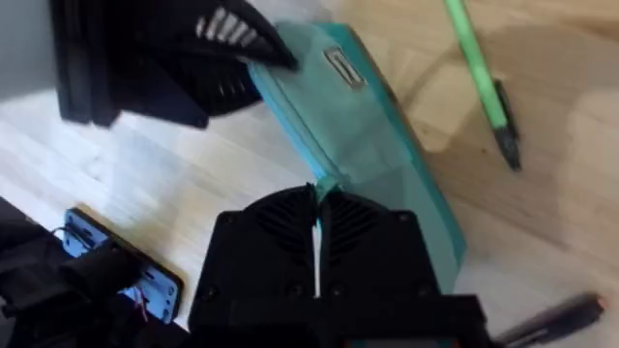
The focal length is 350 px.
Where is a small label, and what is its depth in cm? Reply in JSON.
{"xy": [334, 54], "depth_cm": 25.0}
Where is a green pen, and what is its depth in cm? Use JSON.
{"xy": [490, 90], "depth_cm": 25.1}
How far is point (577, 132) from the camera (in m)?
0.243
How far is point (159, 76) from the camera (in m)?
0.202
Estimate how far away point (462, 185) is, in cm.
28.0
